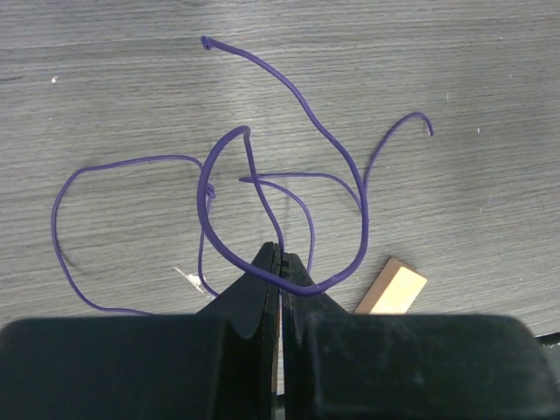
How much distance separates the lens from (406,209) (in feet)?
0.790

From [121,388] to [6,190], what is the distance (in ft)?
0.676

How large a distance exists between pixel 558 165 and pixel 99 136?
0.290 m

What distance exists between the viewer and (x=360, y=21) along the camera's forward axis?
0.200 metres

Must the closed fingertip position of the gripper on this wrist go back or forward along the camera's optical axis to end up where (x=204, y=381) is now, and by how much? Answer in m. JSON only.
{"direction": "back", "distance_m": 0.118}

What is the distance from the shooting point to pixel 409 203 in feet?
0.787

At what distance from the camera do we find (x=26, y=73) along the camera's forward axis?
17.9 centimetres

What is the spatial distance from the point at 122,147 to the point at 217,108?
53 mm

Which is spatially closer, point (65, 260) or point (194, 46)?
point (194, 46)

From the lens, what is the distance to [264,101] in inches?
8.01

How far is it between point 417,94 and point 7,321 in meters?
0.267

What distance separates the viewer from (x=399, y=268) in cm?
23.8

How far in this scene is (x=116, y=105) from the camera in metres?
0.190

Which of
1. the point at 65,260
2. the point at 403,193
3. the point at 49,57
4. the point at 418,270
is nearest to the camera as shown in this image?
the point at 49,57

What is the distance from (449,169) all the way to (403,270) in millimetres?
71

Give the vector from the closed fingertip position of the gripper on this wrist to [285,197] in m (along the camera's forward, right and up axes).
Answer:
(0.073, 0.003, 0.026)

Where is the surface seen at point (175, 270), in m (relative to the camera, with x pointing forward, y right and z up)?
(0.223, -0.061, -0.036)

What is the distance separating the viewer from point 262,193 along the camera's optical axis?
0.217 metres

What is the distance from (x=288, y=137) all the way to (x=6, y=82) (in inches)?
5.45

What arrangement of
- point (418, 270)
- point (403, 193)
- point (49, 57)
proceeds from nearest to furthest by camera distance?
point (49, 57) → point (403, 193) → point (418, 270)

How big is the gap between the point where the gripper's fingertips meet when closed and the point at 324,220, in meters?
0.088

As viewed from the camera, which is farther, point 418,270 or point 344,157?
point 418,270

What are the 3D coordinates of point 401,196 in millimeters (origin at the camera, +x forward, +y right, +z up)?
(237, 77, 9)

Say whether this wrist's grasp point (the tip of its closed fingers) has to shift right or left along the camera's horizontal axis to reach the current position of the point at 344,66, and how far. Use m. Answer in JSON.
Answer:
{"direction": "right", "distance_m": 0.035}

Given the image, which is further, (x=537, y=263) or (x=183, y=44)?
(x=537, y=263)

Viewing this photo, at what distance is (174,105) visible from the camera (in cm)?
19.6

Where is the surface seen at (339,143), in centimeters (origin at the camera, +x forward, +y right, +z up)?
(21.6, 3.4, 3.8)
